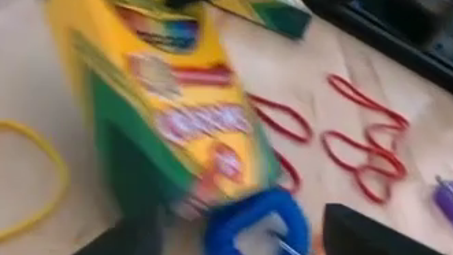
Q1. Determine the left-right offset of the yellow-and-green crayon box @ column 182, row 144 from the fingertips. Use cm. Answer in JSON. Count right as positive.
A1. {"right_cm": -1.8}

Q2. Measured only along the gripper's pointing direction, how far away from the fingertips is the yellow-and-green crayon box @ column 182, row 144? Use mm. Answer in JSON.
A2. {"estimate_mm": 44}

